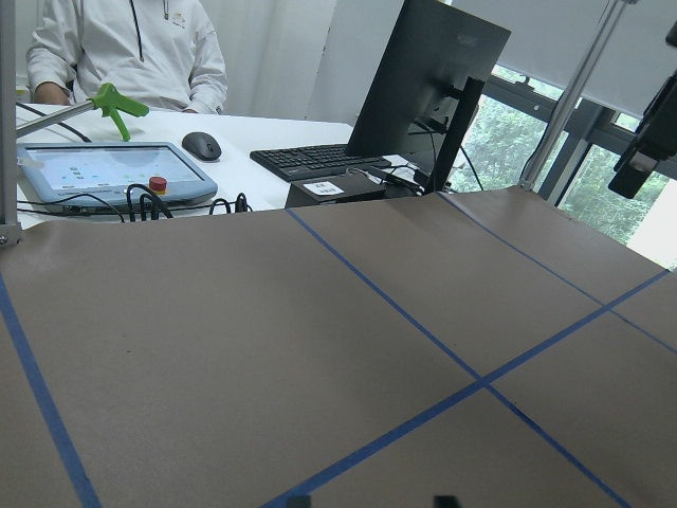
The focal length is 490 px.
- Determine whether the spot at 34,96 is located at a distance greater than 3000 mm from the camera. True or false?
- false
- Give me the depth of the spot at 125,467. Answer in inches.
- Around 13.7 in.
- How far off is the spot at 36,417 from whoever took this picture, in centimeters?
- Roughly 36.0 cm.
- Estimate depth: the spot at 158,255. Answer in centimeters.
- About 57.3 cm from the camera.
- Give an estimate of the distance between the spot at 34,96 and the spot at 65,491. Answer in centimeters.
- 144.3 cm or so.
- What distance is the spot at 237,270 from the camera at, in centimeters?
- Close to 59.6 cm.
